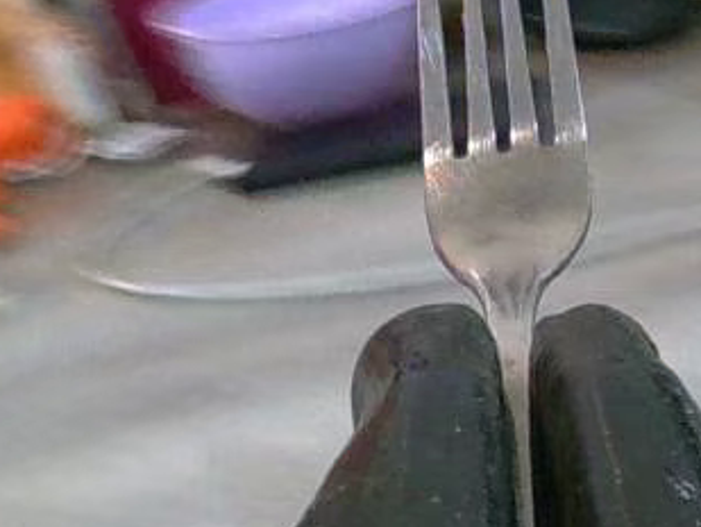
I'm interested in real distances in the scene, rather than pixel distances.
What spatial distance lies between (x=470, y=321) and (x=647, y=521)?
0.039 metres

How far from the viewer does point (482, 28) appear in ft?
0.450

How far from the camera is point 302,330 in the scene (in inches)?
11.48

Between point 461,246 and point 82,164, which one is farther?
point 82,164

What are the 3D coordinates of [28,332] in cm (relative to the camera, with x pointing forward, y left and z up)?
(34.6, 11.4, -2.5)

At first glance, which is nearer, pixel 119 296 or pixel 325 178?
pixel 119 296

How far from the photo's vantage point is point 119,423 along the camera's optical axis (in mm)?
270

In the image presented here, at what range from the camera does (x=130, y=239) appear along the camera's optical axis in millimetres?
411

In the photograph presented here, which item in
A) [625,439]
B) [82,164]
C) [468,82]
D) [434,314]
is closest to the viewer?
[625,439]

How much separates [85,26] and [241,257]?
0.864 ft

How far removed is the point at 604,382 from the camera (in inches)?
2.95

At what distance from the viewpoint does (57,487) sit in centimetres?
24.6

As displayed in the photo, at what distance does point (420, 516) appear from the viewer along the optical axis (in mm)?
61

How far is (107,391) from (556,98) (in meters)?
0.203

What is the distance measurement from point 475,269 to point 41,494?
6.74 inches

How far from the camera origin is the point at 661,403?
0.232 feet

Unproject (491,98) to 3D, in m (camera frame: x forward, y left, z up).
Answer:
(0.126, -0.019, 0.022)

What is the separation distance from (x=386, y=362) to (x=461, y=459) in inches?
0.84

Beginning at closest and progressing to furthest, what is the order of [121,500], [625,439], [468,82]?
1. [625,439]
2. [468,82]
3. [121,500]

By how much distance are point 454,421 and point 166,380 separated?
0.224 meters

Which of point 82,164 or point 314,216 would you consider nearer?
point 314,216

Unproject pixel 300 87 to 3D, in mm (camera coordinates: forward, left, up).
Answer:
(434, 21, 80)

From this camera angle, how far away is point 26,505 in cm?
24.2
